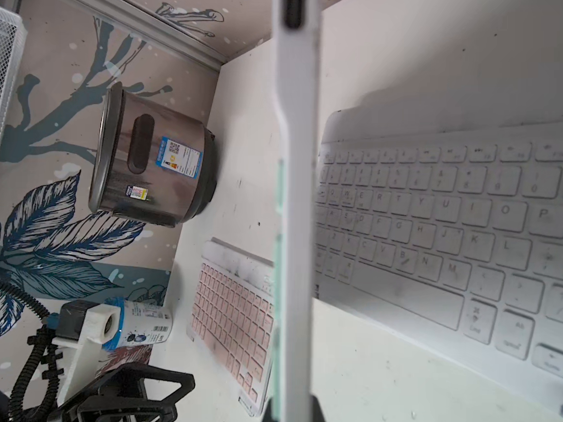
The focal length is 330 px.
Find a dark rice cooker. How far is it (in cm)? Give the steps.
Pixel: (154, 184)
Edge pixels: (146, 221), (166, 107)
Apparent span = √((166 - 146)² + (221 - 107)²) = 116 px
True span ≈ 17.9 cm
Depth = focal length · true span / apparent span = 330 · 17.9 / 116 = 50.9 cm
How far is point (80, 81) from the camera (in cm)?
61.6
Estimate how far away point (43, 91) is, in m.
0.592
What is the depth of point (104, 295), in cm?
70.7
